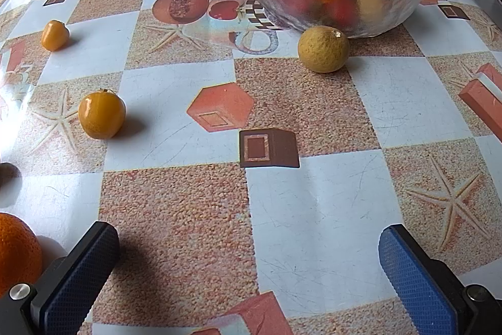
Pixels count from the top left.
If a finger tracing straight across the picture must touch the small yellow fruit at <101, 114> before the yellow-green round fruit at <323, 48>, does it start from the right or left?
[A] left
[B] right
[A]
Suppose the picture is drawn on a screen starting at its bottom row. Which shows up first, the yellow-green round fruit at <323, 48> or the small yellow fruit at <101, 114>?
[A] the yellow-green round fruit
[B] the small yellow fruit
[B]
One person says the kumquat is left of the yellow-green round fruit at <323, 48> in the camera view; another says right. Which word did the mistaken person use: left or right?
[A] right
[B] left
[A]
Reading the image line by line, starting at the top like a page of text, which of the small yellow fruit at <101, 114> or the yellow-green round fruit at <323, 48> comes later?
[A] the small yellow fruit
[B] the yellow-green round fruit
[A]
